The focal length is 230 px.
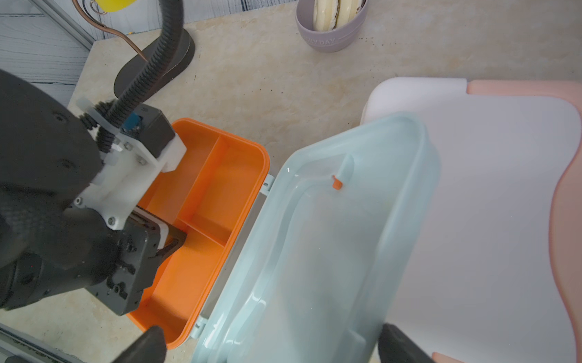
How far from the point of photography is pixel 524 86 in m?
0.18

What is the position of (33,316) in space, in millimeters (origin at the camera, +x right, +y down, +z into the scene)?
(-511, 249, 405)

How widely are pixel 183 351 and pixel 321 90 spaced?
443 millimetres

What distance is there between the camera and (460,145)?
17.6 centimetres

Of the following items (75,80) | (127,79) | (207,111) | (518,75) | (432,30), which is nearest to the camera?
(518,75)

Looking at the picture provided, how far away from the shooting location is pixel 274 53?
0.46m

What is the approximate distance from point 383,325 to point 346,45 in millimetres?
415

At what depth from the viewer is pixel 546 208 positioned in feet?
0.50

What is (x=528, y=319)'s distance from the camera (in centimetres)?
13.6

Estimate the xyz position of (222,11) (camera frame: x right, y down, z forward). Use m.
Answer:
(-0.157, -0.361, 0.542)

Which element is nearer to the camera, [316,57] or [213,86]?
[316,57]

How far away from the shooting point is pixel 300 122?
1.306ft

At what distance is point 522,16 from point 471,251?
15.30 inches

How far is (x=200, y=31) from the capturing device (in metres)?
0.54

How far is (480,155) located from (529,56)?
28.6cm

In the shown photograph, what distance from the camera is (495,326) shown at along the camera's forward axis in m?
0.14

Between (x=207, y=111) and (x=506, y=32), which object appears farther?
(x=207, y=111)

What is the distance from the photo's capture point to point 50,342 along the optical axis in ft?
1.24

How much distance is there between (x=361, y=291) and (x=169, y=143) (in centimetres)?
17.4

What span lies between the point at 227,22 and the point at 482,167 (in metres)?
0.55

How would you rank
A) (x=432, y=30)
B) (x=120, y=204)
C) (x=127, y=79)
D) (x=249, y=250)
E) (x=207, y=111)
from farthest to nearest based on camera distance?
(x=127, y=79), (x=207, y=111), (x=432, y=30), (x=249, y=250), (x=120, y=204)

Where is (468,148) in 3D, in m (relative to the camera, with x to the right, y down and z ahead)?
(0.123, -0.021, 0.174)

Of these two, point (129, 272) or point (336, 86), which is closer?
point (129, 272)
